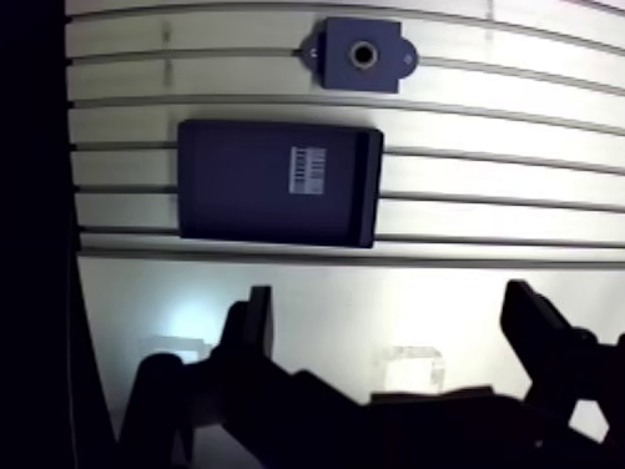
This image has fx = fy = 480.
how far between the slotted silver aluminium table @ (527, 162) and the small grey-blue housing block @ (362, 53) Approximately 0.232 m
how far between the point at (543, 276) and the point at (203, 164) Approximately 0.430 m
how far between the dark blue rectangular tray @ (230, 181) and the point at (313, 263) Approximately 0.130 m
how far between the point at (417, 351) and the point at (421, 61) Approximately 0.345 m
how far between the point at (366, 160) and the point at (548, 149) Approximately 0.223 m
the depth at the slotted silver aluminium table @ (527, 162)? Approximately 0.516 m
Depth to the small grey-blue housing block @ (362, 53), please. Approximately 0.452 m
